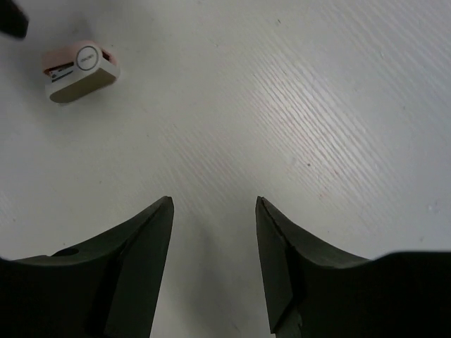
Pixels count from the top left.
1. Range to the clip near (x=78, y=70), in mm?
Close to 227 mm.
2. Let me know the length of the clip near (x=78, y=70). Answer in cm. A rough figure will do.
I'd put the clip near (x=78, y=70) at 6 cm.
